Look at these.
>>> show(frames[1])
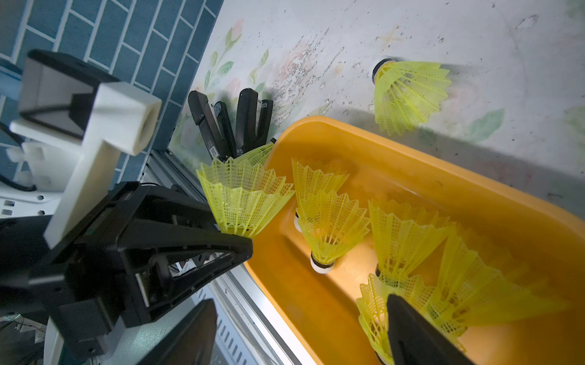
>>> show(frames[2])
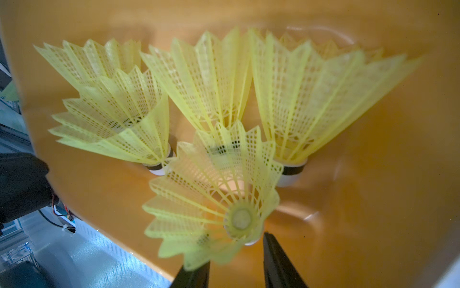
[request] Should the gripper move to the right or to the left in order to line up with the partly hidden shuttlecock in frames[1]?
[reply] right
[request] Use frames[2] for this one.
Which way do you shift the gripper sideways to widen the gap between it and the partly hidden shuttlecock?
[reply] right
